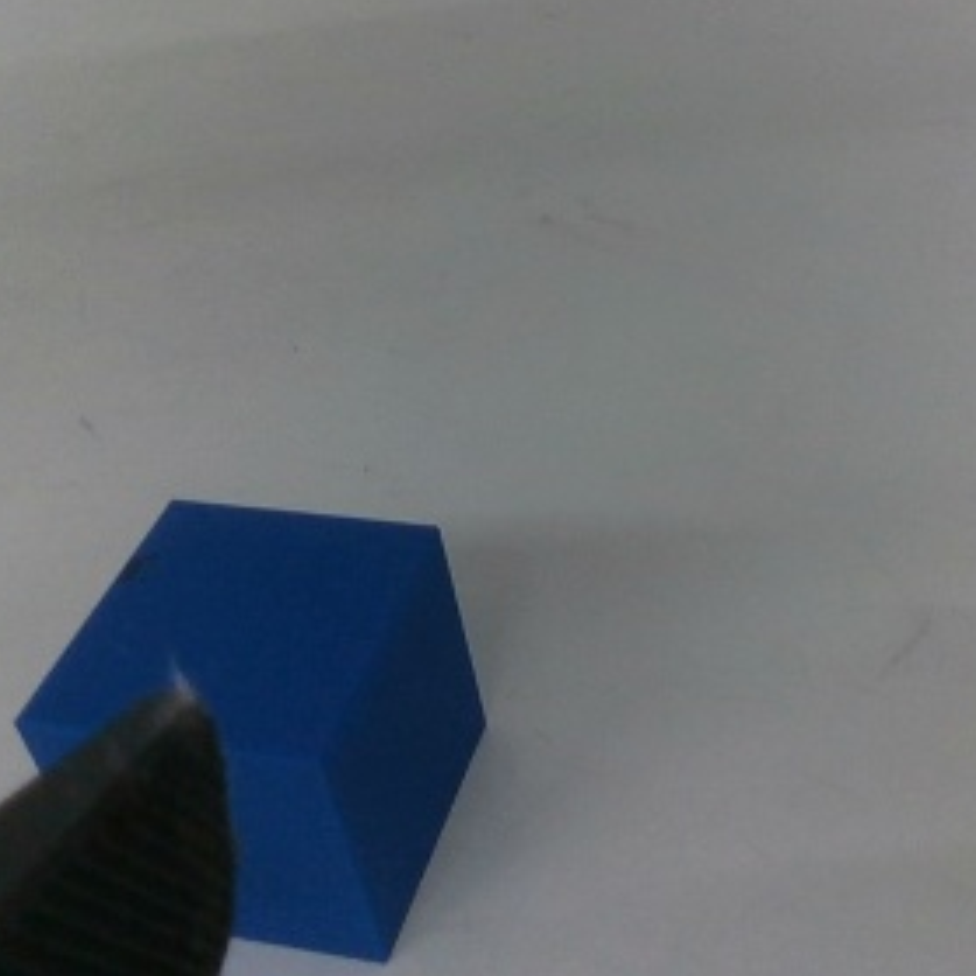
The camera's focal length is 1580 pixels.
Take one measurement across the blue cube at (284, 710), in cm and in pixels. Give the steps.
True size ≈ 6.8 cm
Edges: (85, 625), (458, 785)
Size in the image = √((458 - 85)² + (785 - 625)²) = 406 px
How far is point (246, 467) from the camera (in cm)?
35.4
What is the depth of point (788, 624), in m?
0.297
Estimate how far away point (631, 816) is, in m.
0.266
